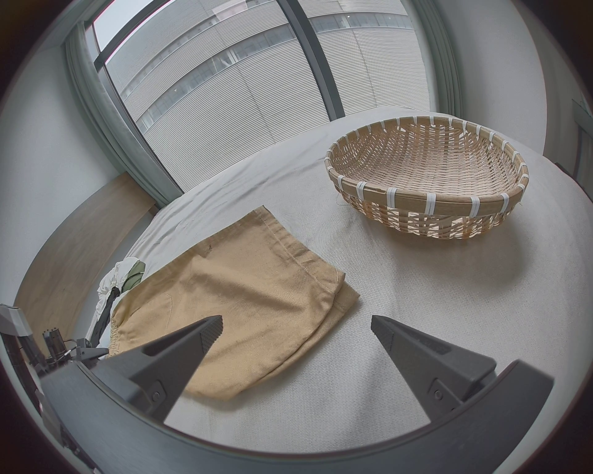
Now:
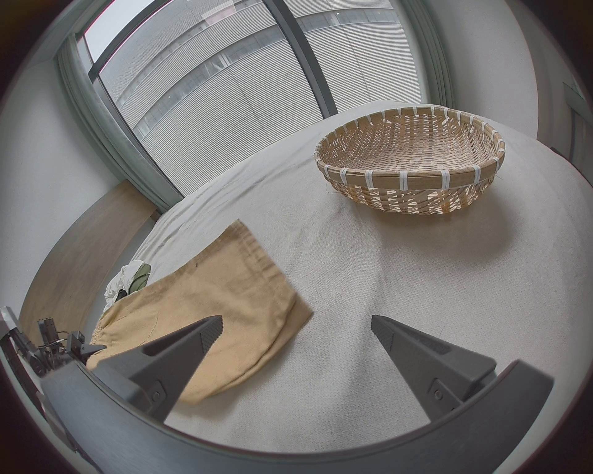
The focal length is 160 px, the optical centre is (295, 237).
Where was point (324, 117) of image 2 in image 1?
[331, 119]
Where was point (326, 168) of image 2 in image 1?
[340, 179]
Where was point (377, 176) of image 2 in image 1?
[400, 196]
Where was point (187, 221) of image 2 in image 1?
[185, 219]
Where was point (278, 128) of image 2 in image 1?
[283, 128]
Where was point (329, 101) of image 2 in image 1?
[336, 104]
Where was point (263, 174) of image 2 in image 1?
[266, 175]
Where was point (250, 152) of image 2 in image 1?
[254, 151]
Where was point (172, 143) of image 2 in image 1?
[174, 138]
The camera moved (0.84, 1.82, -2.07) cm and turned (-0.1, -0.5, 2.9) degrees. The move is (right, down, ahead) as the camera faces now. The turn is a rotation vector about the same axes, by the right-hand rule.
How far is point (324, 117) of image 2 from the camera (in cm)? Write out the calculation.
In image 1: (331, 119)
Lens distortion: too large to triangulate
Depth ≈ 99.1 cm
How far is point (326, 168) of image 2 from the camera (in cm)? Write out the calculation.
In image 1: (340, 179)
Lens distortion: small
With the camera's turn undone = (340, 179) rotated by (0.1, 0.5, -2.9) degrees = (339, 176)
Parallax in x = 339 - 326 = 13 px
Pixels from centre = 339 - 295 = 44 px
Depth = (focal length * move right - pixels from centre * move ahead) / parallax = (160 * 0.84 - 44 * (-2.07)) / 13 = (134.4 - (-91.08)) / 13 = 225.48 / 13 = 17.3 cm
